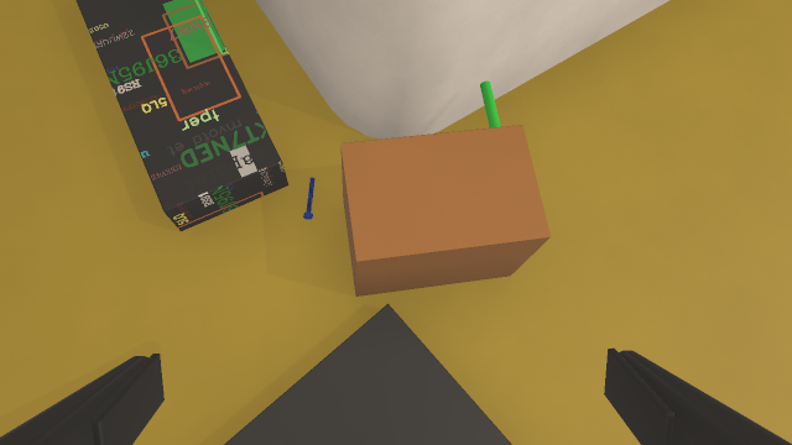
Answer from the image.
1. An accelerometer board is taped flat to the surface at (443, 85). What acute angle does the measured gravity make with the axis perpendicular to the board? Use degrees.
90
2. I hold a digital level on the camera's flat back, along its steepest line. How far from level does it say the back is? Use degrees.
20
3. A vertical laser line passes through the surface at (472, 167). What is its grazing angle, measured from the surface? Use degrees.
90
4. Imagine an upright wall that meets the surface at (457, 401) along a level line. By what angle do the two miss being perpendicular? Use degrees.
0
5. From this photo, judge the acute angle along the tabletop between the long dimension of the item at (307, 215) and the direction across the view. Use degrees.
87
